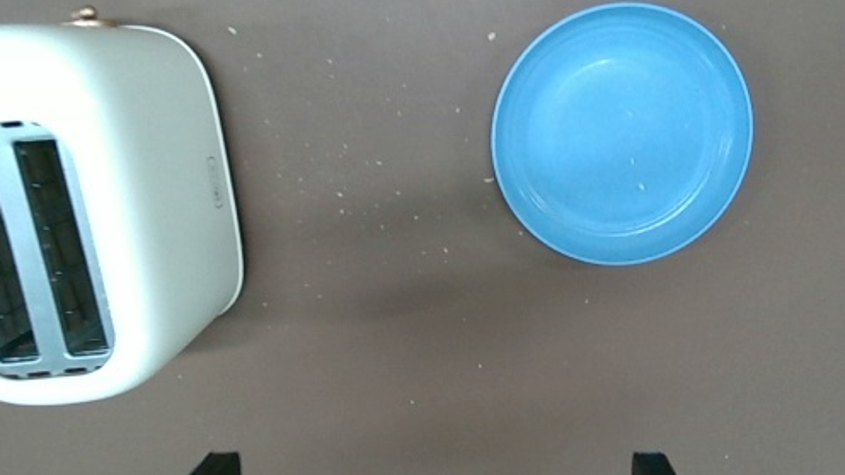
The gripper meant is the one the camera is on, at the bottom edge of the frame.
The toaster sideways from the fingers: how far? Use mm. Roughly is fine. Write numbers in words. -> Two hundred eleven millimetres left
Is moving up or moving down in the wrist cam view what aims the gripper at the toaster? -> Up
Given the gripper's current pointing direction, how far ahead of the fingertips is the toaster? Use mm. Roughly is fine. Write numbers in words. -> Two hundred eight millimetres
